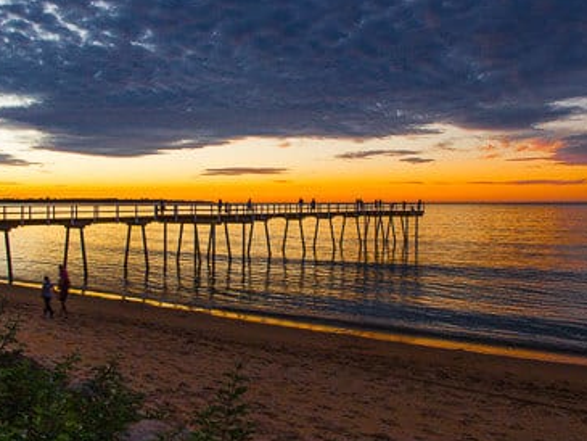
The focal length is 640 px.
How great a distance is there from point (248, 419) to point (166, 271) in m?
37.2

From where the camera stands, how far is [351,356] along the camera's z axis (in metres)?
21.9

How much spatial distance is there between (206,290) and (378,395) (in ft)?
81.5

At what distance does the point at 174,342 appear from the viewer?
22.8 metres

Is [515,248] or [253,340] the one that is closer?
[253,340]

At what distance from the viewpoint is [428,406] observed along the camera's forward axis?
16.1m

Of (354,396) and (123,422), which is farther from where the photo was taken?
(354,396)

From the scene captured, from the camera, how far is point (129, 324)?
26037 millimetres

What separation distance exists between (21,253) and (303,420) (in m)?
62.9

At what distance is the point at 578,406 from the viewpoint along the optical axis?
55.3ft

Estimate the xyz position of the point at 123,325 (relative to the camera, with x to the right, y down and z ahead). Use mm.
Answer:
(-6843, 4218, 25534)

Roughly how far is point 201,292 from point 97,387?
32.3m

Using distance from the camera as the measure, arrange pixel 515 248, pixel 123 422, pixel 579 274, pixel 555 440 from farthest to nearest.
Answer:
pixel 515 248 → pixel 579 274 → pixel 555 440 → pixel 123 422

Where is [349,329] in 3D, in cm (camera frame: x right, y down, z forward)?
(251, 487, 2876)

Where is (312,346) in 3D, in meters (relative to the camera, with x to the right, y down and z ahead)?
(0.69, 4.58, 23.26)

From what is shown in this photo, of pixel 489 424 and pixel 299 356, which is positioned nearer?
pixel 489 424

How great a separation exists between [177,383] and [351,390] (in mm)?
4620

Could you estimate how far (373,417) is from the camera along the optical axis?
48.7 ft

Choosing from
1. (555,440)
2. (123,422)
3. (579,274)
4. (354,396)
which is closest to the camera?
(123,422)

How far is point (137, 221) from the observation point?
48.5 metres

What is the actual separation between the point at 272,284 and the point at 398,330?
1712 cm

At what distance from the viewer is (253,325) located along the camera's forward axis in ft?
91.2

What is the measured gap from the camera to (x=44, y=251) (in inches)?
2761
